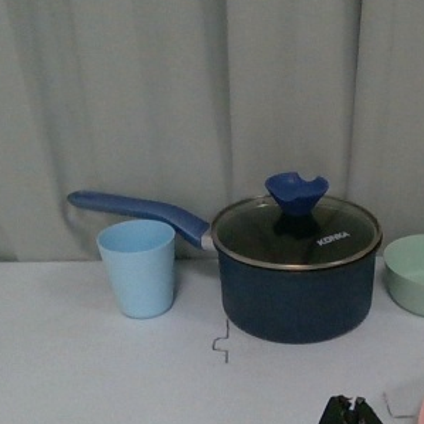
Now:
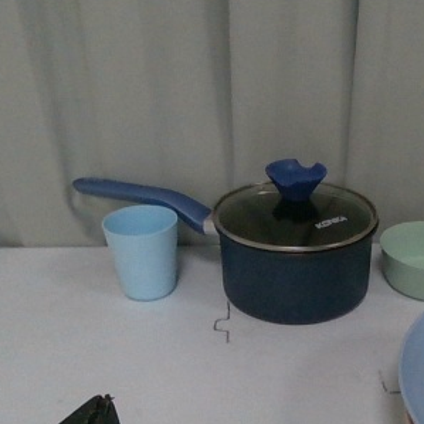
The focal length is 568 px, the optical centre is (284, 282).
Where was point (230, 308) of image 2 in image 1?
[229, 326]
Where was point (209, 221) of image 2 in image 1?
[207, 237]
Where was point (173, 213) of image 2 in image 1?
[171, 228]
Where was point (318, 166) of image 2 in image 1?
[319, 180]
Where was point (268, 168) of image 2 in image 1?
[268, 182]
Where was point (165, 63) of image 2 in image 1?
[161, 73]
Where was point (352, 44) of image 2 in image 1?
[354, 54]
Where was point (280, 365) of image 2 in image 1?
[280, 387]
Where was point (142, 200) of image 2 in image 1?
[138, 214]
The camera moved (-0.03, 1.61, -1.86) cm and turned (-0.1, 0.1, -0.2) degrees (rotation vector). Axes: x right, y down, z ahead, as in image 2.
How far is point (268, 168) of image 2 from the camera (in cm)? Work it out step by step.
Match in image 1: (268, 182)
Lens distortion: small
Corrected for the turn = (268, 182) rotated by (0.1, -0.1, 0.2) degrees = (267, 181)
Shift in y = 181 - 168 = 13 px
Pixels from centre = 181 - 282 = -101 px
Depth = (focal length × move down - pixels from centre × move ahead) / shift = (568 × 1.61 - (-101) × (-1.86)) / 13 = (914.48 - 187.86) / 13 = 726.62 / 13 = 55.9 cm
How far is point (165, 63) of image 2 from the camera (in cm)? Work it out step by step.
Match in image 1: (161, 73)
Lens distortion: small
Corrected for the turn = (161, 73) rotated by (0.1, -0.1, 0.2) degrees = (161, 71)
Shift in y = 71 - 63 = 8 px, too small to triangulate
Estimated depth ≈ 57.3 cm
